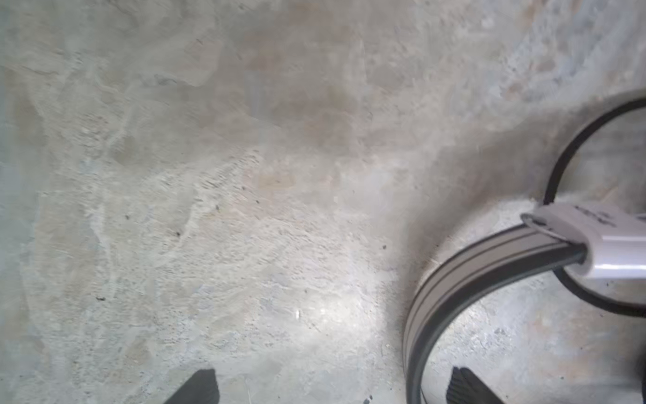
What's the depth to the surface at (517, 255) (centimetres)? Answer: 12.4 centimetres
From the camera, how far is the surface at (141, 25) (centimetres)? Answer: 14.8 centimetres
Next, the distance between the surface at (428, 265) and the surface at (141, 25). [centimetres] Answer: 18.0 centimetres
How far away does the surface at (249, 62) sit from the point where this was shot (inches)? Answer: 5.9 inches
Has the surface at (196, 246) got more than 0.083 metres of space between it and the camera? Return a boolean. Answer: true
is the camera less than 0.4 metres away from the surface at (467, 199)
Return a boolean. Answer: true
